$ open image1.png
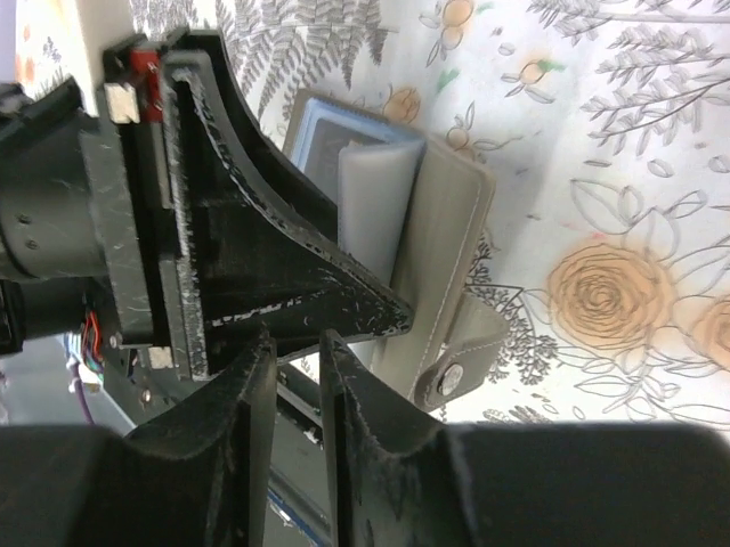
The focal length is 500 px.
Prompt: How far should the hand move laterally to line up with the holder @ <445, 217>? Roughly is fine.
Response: Right: 5 cm.

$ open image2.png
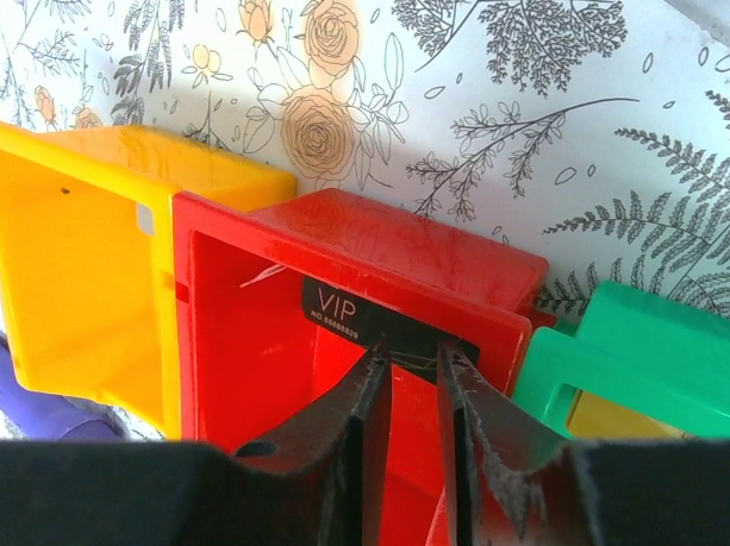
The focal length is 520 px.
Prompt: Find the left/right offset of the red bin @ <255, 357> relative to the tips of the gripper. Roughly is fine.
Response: Left: 7 cm.

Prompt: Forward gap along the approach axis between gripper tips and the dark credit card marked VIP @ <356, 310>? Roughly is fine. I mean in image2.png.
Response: 5 cm.

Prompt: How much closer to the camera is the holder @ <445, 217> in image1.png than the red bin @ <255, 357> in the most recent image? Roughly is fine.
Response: 6 cm.

